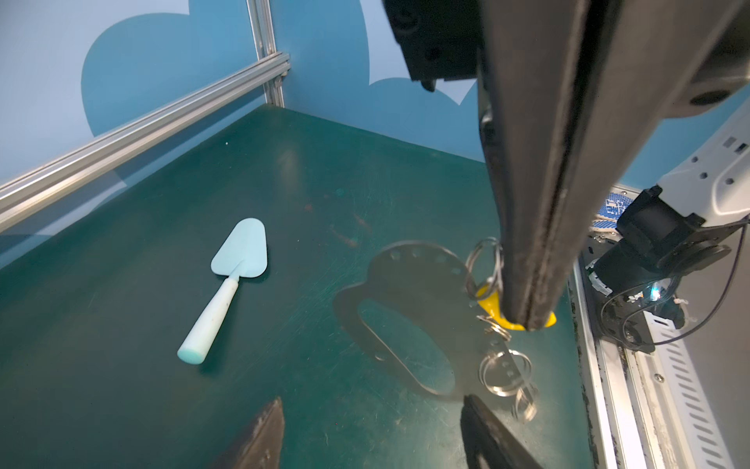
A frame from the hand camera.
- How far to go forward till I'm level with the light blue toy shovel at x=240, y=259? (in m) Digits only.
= 0.263
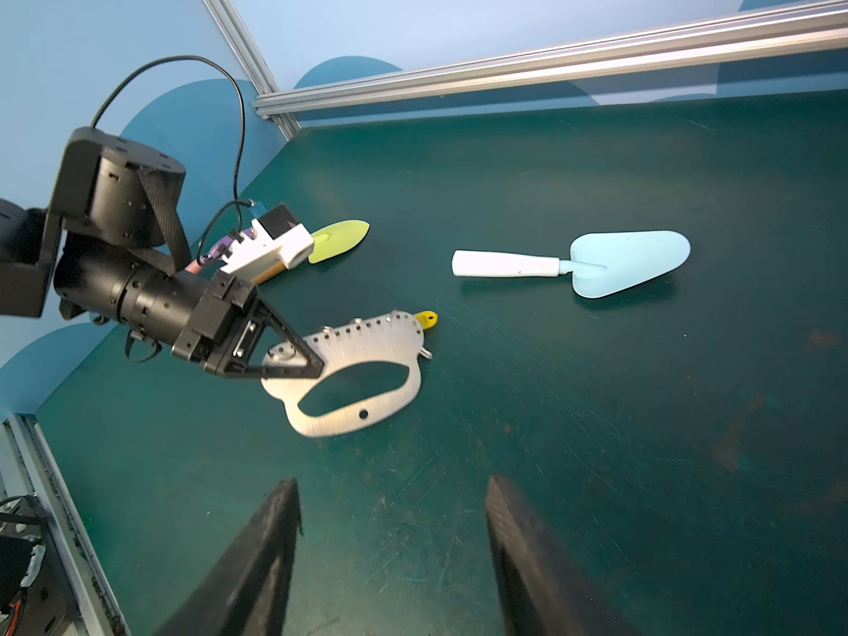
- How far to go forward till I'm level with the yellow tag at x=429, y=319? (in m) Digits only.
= 0.261
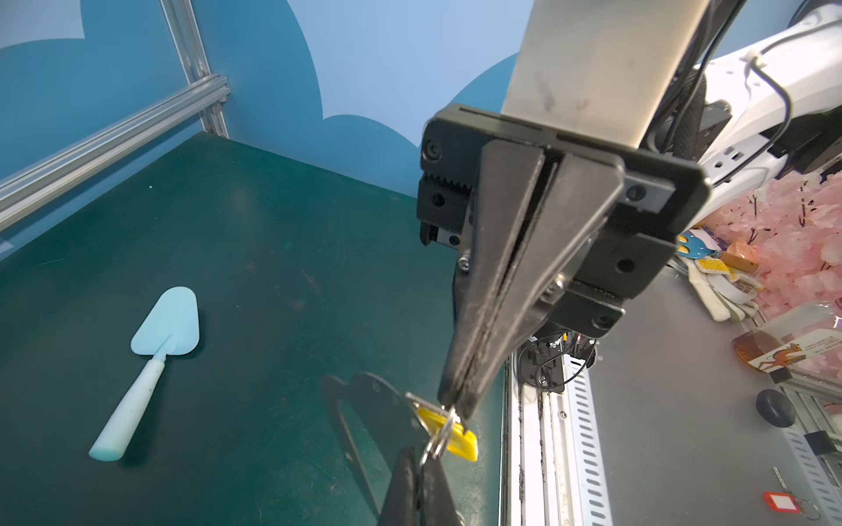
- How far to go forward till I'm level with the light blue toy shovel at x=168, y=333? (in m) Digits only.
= 0.259
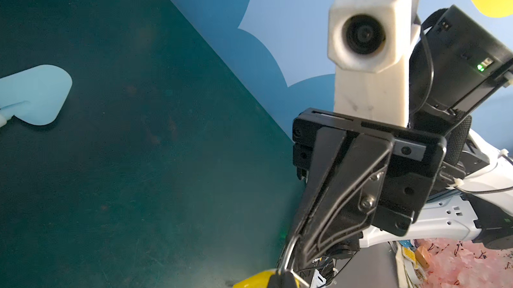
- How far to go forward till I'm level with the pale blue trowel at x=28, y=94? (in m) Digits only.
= 0.242
